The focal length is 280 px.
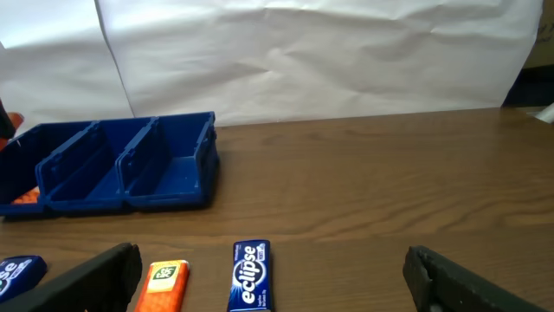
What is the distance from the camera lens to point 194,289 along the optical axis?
10.97 inches

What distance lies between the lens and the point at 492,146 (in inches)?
19.01

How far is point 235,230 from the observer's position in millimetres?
347

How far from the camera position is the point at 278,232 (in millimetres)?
340

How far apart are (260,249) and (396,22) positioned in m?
0.49

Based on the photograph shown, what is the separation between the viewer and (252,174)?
17.83 inches

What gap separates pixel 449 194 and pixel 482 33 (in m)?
0.37

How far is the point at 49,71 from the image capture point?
1.798ft

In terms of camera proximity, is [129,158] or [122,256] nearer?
[122,256]

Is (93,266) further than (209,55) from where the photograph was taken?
No

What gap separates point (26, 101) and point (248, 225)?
56.8 cm

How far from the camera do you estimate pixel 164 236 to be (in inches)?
13.59

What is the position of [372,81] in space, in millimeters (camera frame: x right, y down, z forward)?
(201, -159, 584)

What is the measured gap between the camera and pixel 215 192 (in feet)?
1.36

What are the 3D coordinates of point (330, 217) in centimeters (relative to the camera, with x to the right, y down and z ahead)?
(6.9, 7.3, 35.7)

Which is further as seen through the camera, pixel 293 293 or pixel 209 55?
pixel 209 55

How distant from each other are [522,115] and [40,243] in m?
0.86

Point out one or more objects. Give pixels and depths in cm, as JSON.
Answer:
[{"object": "white sheet", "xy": [329, 61], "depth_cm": 55.9}]
